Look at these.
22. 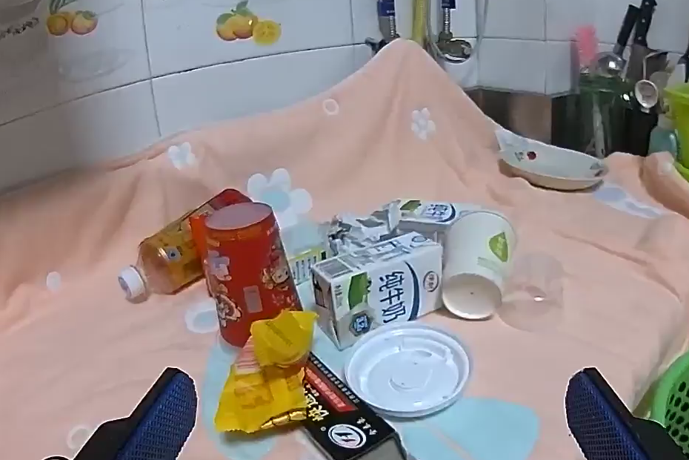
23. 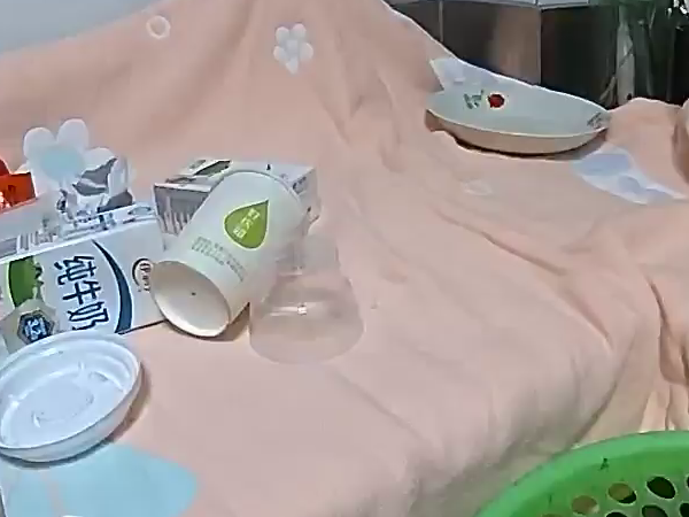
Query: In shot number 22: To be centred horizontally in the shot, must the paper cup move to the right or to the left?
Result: Left.
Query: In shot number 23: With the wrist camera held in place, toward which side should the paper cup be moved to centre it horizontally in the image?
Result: Right.
